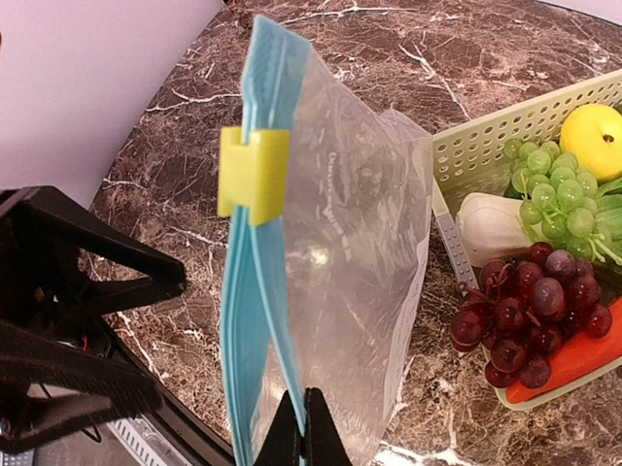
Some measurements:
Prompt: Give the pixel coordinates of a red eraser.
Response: I don't see the red eraser anywhere in the frame.

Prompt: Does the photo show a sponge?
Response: No

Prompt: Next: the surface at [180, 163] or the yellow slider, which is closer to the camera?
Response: The yellow slider, it seems.

